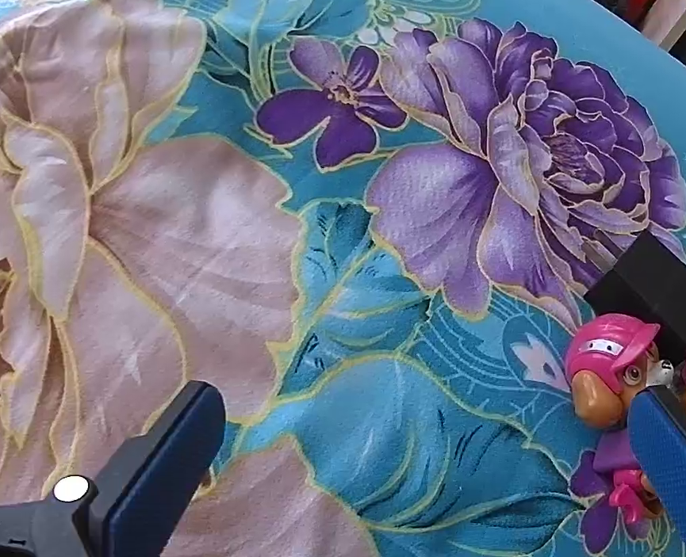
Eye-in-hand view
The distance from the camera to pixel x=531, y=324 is 180 mm.
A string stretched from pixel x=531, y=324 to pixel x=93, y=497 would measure 162 mm.
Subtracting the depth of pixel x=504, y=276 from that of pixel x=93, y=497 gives -117 mm.
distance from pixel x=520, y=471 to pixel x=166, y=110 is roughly 197 mm
